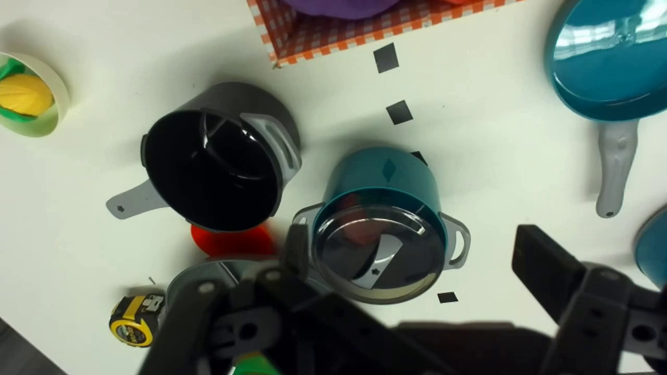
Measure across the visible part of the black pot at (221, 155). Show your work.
True span ≈ 12.9 cm
Edge pixels: (185, 218), (257, 87)
Apparent span = √((257 - 185)² + (218 - 87)²) = 149 px
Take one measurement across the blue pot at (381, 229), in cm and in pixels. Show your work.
True span ≈ 12.6 cm
Edge pixels: (314, 269), (437, 191)
Apparent span = √((437 - 314)² + (269 - 191)²) = 146 px
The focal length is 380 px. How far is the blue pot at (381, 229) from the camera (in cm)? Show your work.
Distance from the camera = focal length · true span / apparent span = 380 · 12.6 / 146 = 32.8 cm
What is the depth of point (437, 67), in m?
0.315
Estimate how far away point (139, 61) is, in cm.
34.8
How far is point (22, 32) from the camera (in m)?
0.347
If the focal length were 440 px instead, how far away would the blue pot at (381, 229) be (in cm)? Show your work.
Distance from the camera = focal length · true span / apparent span = 440 · 12.6 / 146 = 38.0 cm
